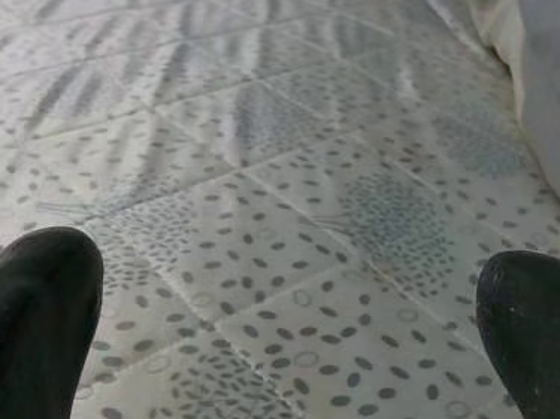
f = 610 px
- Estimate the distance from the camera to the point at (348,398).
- 9.9 inches
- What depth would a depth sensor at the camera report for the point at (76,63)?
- 19.5 inches
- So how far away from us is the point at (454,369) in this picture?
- 10.8 inches
